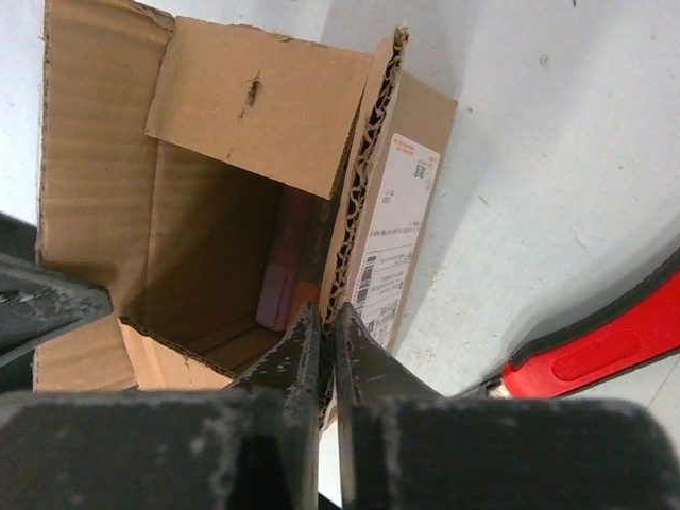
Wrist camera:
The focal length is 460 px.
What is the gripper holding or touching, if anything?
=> A flap of the cardboard box
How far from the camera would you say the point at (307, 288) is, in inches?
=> 12.0 inches
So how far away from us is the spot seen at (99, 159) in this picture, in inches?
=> 7.4 inches
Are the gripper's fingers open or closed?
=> Nearly closed, pinching something thin
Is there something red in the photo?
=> Yes, there is a red and black handle on the right.
